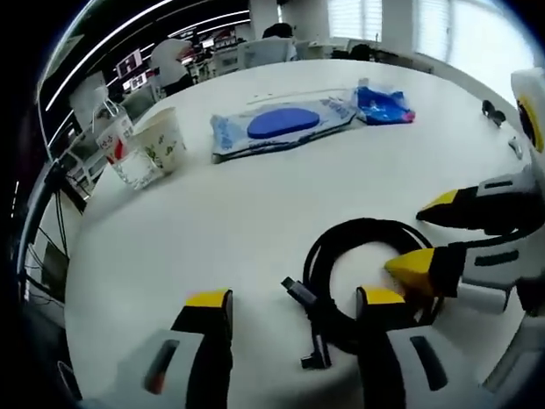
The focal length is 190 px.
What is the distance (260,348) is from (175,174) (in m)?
0.24

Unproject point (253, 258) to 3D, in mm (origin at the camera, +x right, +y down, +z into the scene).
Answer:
(-16, 43, 145)

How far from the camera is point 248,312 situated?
118 millimetres

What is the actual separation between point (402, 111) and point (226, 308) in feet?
1.29

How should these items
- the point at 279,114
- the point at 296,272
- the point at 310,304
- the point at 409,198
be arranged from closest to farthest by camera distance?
the point at 310,304
the point at 296,272
the point at 409,198
the point at 279,114

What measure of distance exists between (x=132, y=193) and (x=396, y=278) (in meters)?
0.36

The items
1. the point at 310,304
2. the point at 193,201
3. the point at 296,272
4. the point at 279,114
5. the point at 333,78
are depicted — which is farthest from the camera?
the point at 333,78

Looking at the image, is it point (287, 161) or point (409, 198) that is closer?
point (409, 198)

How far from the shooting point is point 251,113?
29.0cm

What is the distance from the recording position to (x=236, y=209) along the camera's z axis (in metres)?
0.18

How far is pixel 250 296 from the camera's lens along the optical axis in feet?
0.41

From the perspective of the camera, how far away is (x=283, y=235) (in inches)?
6.04

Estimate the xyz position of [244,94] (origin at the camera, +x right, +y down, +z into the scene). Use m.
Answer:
(-0.079, -0.287, 0.422)

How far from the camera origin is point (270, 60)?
1.19 meters

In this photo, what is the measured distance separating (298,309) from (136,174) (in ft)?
0.90

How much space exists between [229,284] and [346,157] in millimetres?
183

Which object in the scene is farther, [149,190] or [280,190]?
[149,190]

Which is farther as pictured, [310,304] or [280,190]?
[280,190]

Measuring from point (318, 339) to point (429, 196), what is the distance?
181 mm

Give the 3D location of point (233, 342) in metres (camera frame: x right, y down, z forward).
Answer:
(-0.031, 0.098, 0.104)

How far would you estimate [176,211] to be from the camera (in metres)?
0.19

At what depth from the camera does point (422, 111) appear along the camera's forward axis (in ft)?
0.93

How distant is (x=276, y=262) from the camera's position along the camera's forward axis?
0.14 meters
